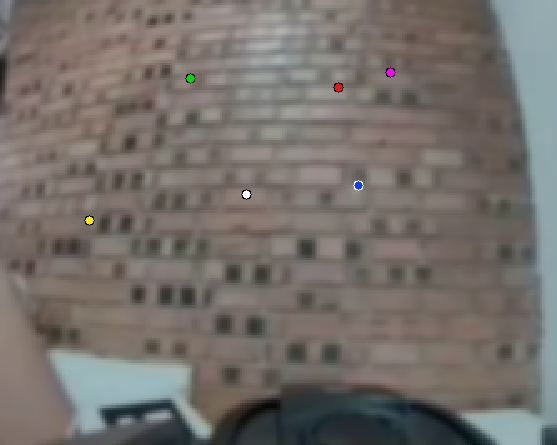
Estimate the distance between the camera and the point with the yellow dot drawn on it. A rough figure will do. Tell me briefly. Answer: About 0.90 m from the camera.
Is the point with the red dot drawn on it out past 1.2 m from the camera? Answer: No
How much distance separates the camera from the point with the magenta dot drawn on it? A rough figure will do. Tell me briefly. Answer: Estimated at 0.83 m.
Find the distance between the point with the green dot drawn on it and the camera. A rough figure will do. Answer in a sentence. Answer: It's roughly 0.95 m from the lens.
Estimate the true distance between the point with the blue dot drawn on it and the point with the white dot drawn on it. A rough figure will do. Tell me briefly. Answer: 0.27 m
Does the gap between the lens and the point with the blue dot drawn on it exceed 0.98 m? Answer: No
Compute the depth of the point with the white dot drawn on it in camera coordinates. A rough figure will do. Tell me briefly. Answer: 0.81 m from the camera.
